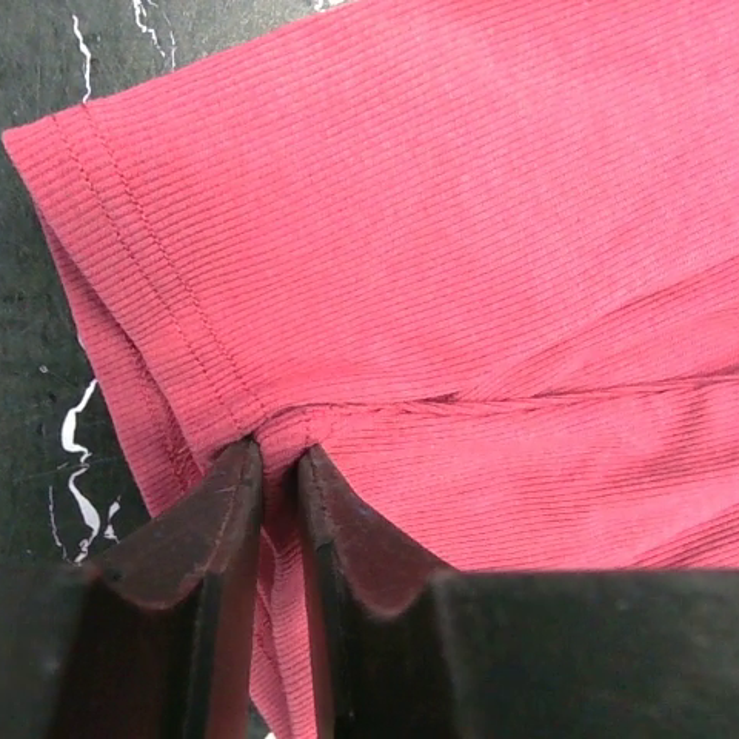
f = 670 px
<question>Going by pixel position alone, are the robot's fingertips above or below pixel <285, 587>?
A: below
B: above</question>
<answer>B</answer>
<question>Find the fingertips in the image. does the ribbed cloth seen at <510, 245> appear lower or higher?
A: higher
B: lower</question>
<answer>A</answer>
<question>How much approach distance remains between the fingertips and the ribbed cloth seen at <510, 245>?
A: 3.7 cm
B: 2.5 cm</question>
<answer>B</answer>
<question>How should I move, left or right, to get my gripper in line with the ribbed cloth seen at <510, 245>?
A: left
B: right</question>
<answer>B</answer>
